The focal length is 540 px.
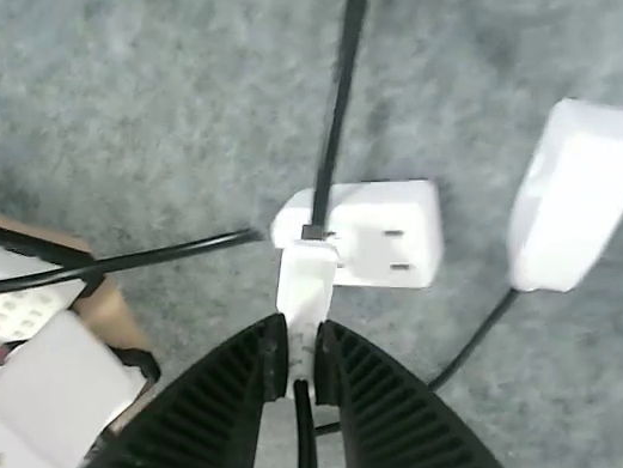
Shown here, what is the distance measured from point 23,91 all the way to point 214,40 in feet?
0.238

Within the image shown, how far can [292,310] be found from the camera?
0.433 feet

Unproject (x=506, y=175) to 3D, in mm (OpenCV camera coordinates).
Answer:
(62, -19, 168)

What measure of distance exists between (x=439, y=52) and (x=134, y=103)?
100 mm

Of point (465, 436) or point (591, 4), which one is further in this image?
point (591, 4)

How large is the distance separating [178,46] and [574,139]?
0.118 m

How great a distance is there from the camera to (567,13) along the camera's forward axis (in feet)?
0.467

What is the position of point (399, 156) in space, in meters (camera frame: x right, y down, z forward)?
(0.028, -0.025, 0.172)

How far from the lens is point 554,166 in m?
0.142

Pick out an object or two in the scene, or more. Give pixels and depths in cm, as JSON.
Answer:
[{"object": "plug", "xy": [307, 287], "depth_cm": 13.3}, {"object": "white socket", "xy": [371, 234], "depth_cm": 16.2}]

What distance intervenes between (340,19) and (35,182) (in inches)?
5.10

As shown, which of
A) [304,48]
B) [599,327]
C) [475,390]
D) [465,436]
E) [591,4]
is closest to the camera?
[465,436]

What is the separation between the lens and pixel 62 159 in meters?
0.201

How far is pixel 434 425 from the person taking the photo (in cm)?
8.9

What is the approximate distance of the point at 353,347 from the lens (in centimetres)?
11.7

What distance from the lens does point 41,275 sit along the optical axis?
206 millimetres

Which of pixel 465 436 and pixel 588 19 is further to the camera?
pixel 588 19

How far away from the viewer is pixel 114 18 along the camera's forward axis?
0.560ft
